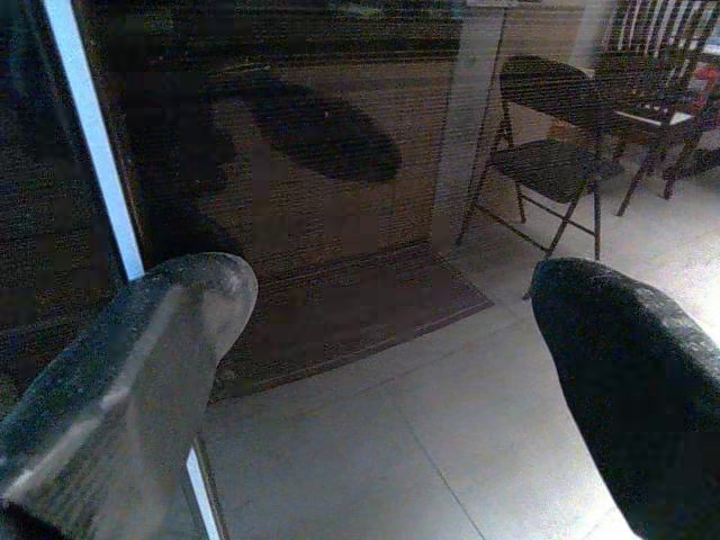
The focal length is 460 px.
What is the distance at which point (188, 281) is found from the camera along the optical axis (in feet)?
0.250

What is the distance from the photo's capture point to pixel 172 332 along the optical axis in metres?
0.069

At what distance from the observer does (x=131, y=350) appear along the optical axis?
0.200ft

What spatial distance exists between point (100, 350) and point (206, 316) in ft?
0.074

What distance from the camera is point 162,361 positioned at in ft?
0.213

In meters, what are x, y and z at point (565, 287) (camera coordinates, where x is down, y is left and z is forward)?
(0.004, -0.040, 0.089)

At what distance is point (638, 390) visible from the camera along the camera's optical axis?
6.8cm

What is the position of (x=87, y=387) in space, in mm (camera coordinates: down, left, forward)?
(15, 34, 57)

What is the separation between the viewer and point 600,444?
7.8 cm

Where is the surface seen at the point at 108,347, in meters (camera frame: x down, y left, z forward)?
(0.011, 0.034, 0.061)

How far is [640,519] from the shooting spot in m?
0.068

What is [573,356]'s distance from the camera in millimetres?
85

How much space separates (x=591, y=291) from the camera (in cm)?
8.2
